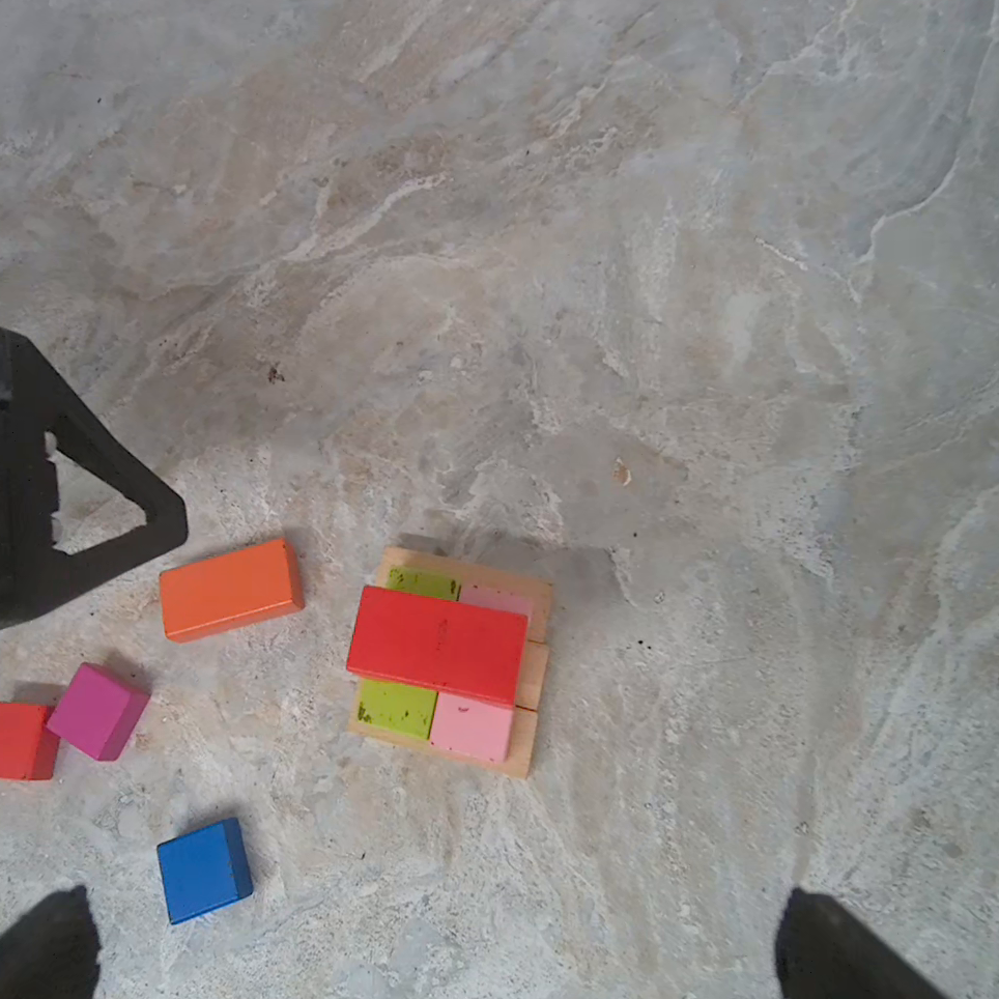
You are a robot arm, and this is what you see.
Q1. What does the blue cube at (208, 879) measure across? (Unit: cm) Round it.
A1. 3 cm or so.

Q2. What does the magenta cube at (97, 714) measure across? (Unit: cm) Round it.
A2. 3 cm or so.

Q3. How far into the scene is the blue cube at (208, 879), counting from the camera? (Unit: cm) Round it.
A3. Roughly 28 cm from the viewpoint.

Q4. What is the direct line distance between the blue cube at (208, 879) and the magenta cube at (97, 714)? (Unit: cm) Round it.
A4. Looks like 8 cm.

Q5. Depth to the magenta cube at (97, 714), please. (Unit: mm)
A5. 303 mm, roughly.

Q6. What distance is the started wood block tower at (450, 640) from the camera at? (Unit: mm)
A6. I'd say 244 mm.

